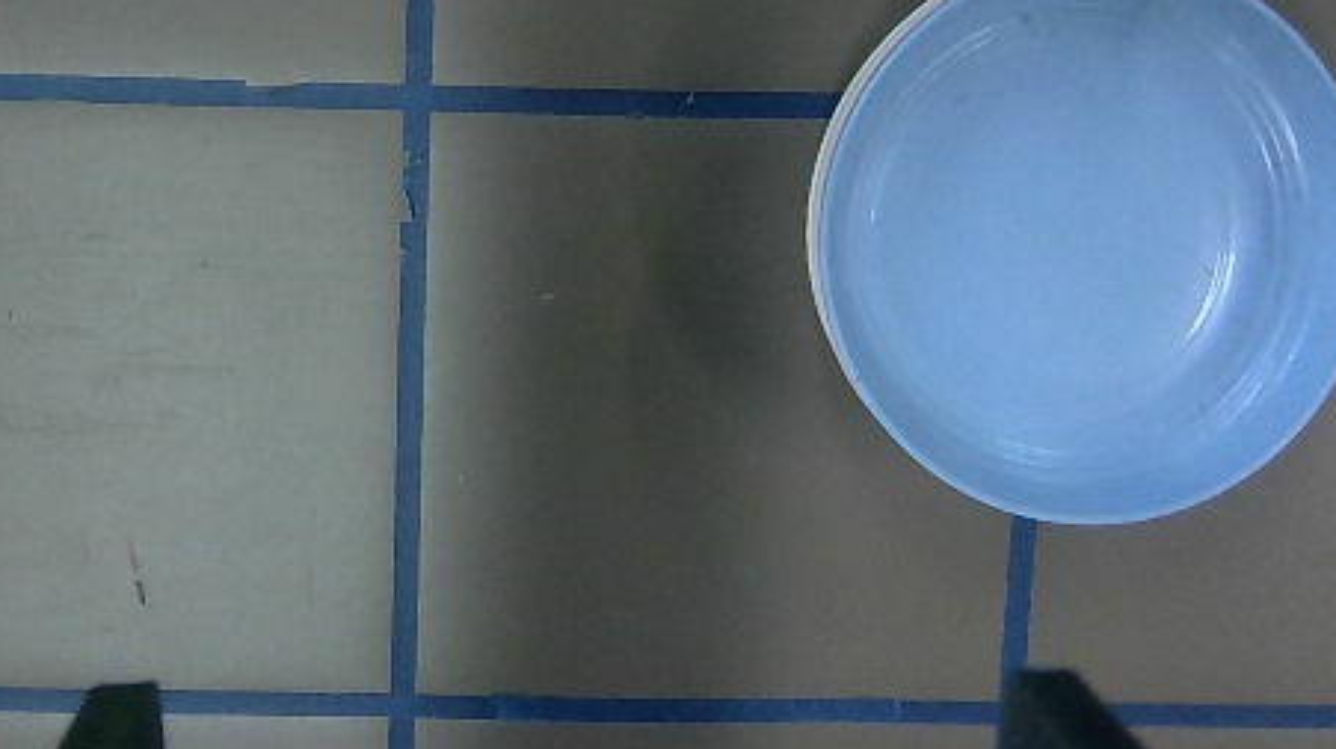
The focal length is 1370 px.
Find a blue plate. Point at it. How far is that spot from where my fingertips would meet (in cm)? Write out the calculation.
Where the fingertips would meet: at (573, 706), depth ≈ 16.0 cm
Blue plate: at (1094, 193), depth ≈ 51.4 cm
Ahead = object depth - fingertip depth = 51.4 - 16.0 = 35.4 cm
Right of the fingertips ≈ 22.2 cm
Down from the fingertips ≈ -6.4 cm
Total distance = √(ahead² + right² + down²) = √(35.4² + 22.2² + (-6.4)²) = 42.3 cm
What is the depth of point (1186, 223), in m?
0.516
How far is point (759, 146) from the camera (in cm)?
51.6
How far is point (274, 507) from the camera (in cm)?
53.1
